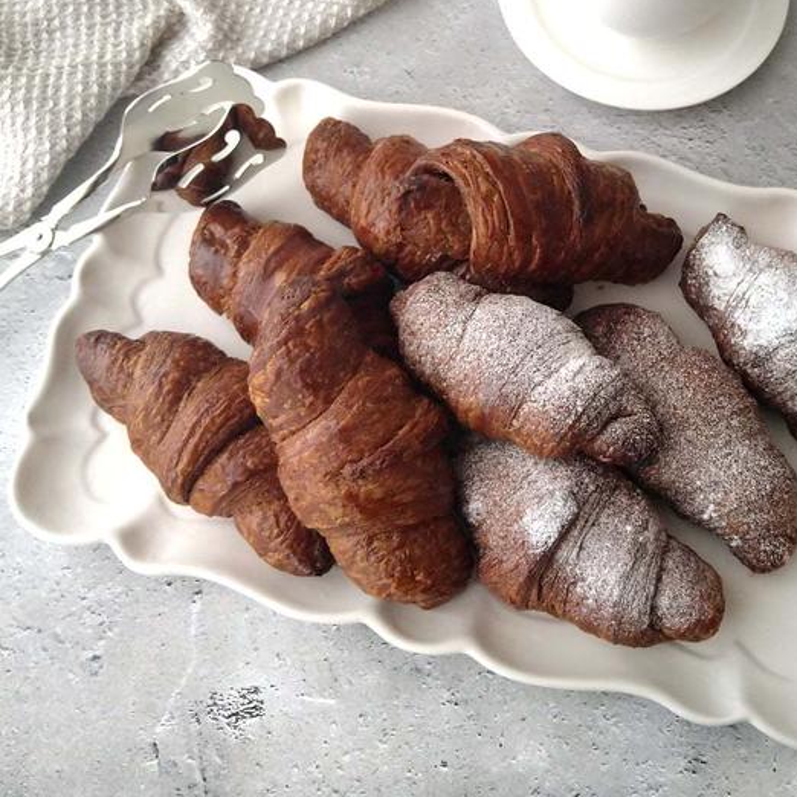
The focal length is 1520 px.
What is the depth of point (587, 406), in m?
0.597
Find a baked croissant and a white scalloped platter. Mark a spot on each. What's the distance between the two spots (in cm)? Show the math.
Baked croissant: pixel (489, 211), depth ≈ 62.1 cm
White scalloped platter: pixel (767, 625), depth ≈ 63.6 cm
Offset across the image ≈ 20.8 cm
Depth offset = 63.6 - 62.1 = 1.5 cm
Straight-line distance = √(offset across the image² + depth offset²) = √(20.8² + 1.5²) = 20.9 cm
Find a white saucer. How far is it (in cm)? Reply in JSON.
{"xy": [619, 52], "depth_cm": 71.6}
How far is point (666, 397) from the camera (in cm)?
62.8
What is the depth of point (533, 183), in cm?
62.9
